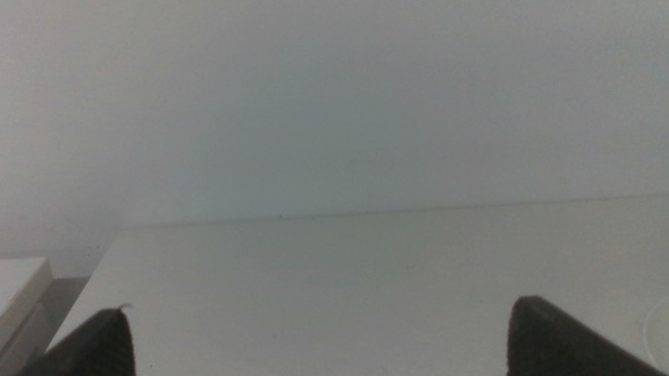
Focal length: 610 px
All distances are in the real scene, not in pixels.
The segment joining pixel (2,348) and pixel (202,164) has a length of 250 millimeters.
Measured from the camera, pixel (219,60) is 593 millimeters away.
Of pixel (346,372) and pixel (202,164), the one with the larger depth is pixel (202,164).
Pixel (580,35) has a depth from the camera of 596 millimeters.
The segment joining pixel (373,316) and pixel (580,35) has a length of 338 millimeters.
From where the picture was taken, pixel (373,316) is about 478 millimeters away.
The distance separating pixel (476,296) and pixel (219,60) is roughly 323 millimeters.
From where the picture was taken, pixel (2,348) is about 487 millimeters away.
